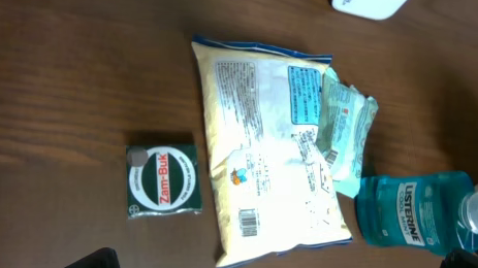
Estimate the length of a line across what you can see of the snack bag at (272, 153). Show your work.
True size ≈ 19.3 cm
Endpoints: (260, 44), (284, 250)
Size in pixels = √((284 - 260)² + (250 - 44)²) = 207 px
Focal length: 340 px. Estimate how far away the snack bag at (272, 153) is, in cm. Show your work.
Depth = focal length × true size / size in pixels = 340 × 19.3 / 207 = 31.7 cm
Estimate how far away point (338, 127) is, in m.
0.35
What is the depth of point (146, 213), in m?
0.28
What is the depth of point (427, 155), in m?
0.43
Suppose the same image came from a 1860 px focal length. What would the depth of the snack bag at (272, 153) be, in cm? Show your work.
Depth = focal length × true size / size in pixels = 1860 × 19.3 / 207 = 173.4 cm
